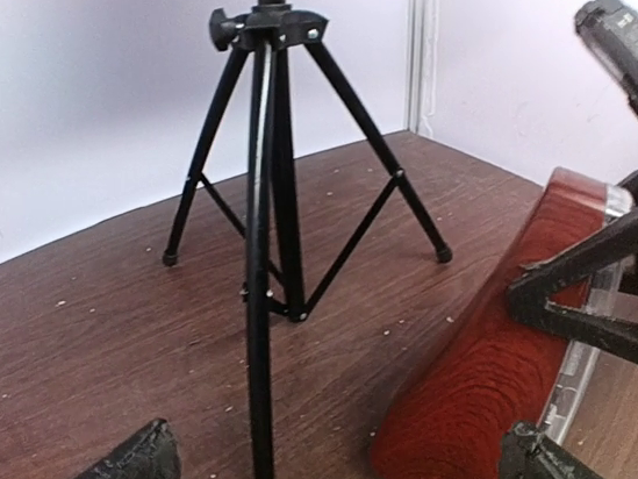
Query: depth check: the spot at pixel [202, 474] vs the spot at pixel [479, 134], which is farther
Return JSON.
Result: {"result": "spot at pixel [479, 134]"}
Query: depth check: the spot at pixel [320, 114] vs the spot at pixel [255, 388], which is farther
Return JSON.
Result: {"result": "spot at pixel [320, 114]"}
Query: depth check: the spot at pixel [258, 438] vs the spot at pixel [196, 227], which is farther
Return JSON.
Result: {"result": "spot at pixel [196, 227]"}
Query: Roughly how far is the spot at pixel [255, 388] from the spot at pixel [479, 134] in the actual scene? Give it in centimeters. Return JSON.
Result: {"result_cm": 75.3}
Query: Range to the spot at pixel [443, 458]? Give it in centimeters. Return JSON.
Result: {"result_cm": 18.7}
